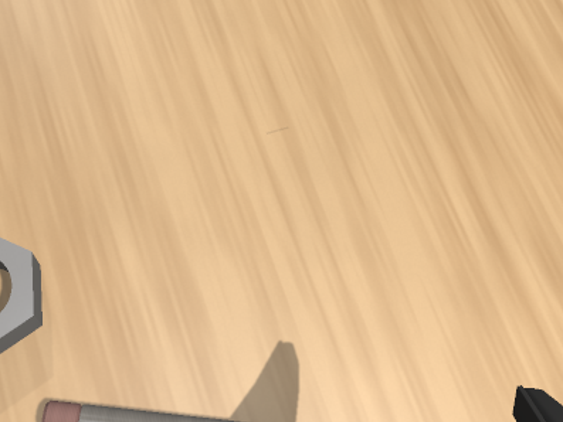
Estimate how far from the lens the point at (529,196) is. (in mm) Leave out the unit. 247
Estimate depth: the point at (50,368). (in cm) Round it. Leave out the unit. 20
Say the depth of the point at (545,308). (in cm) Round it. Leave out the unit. 23
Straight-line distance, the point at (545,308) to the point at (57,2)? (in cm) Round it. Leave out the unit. 20
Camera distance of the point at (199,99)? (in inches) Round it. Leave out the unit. 9
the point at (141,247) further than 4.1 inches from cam yes
